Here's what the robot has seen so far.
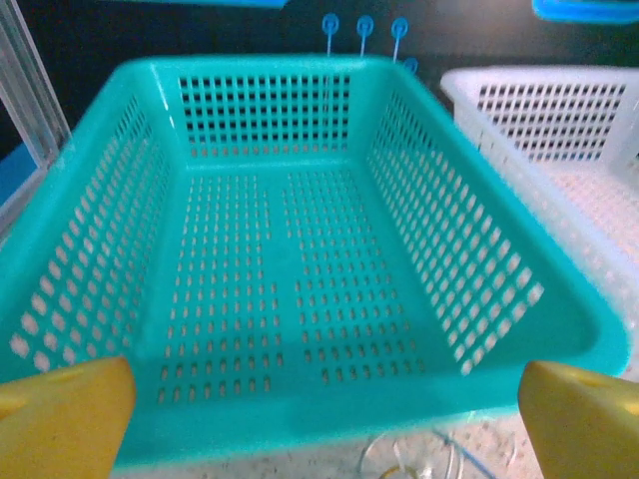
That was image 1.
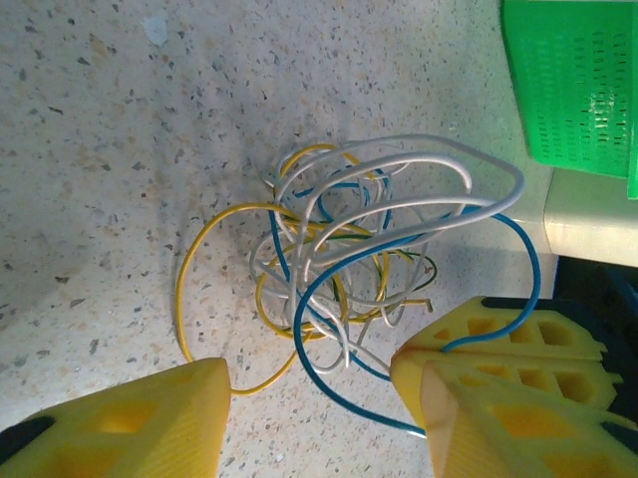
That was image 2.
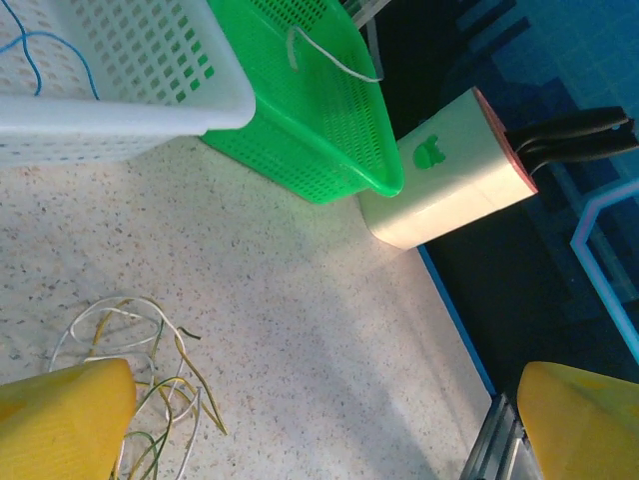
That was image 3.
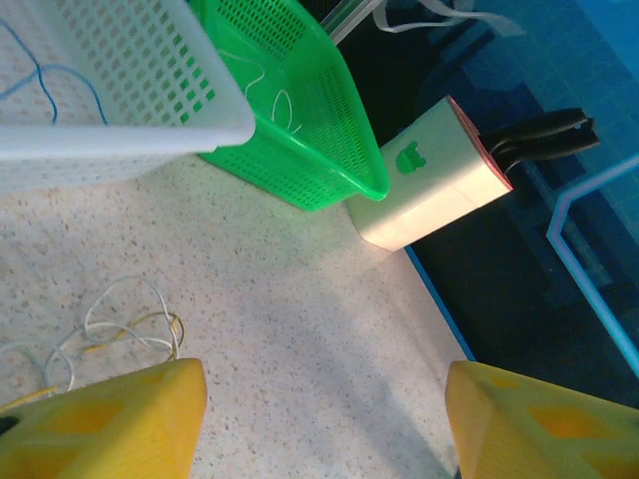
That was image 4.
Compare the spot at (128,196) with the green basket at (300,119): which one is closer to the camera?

spot at (128,196)

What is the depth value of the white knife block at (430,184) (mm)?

511

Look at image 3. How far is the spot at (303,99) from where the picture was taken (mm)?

564

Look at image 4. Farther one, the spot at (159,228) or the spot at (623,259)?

spot at (623,259)

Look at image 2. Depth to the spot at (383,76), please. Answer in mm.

201

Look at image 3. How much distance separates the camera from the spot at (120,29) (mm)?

284

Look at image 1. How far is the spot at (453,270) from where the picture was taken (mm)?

252

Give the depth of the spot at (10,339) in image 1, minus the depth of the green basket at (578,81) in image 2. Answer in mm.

-143

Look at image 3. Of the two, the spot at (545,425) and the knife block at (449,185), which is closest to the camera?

spot at (545,425)

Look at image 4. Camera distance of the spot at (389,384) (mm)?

440

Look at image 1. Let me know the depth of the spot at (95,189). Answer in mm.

242

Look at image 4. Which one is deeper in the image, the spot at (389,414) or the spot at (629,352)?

spot at (629,352)

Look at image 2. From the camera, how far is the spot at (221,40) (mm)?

130

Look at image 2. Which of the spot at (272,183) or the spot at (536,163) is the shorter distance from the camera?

spot at (272,183)

